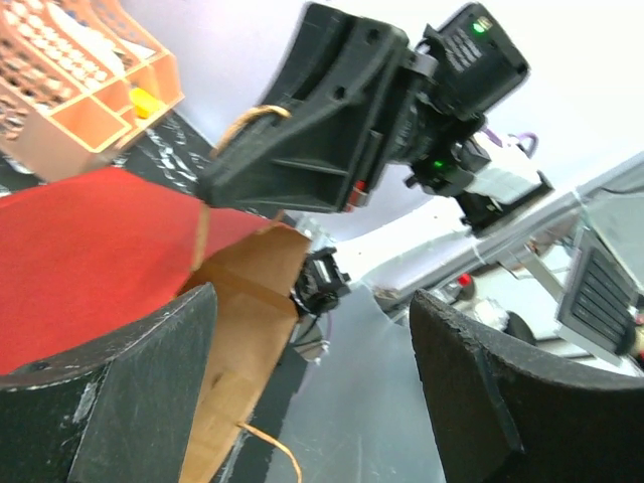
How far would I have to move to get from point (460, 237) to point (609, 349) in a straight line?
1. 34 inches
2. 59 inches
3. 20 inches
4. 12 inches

3.

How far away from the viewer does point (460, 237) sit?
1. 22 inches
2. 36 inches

1.

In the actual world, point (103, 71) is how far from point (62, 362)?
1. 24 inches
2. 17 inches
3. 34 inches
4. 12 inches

1.

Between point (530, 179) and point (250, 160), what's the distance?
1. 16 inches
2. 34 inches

1.

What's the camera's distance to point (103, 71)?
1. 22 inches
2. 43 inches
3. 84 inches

1.

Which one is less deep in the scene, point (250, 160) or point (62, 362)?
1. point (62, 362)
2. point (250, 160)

1.

